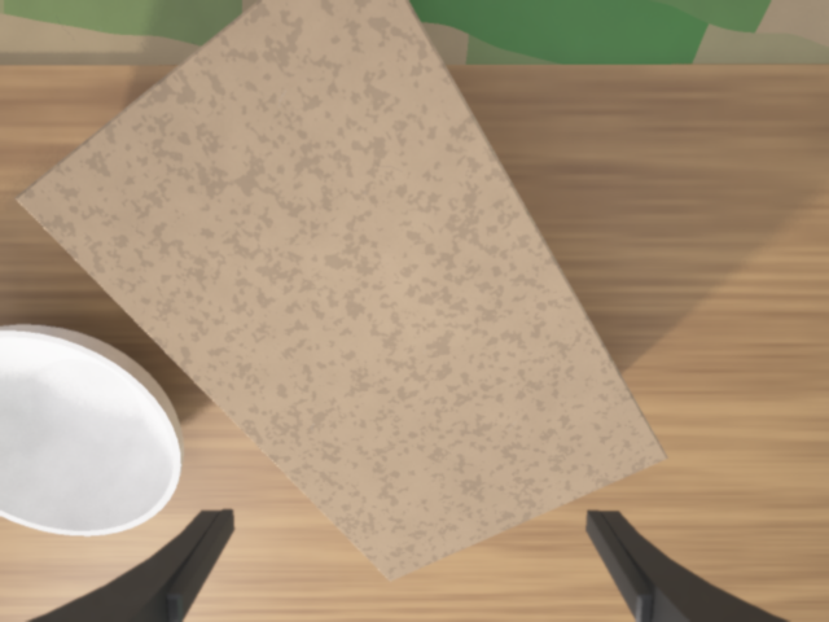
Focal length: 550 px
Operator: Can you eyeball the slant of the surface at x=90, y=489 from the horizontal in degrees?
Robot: 40
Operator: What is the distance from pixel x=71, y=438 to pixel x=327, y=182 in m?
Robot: 0.21
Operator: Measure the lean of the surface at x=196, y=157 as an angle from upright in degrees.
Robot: 90
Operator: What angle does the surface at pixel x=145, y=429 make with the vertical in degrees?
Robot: 63
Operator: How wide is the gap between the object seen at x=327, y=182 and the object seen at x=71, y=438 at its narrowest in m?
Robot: 0.04
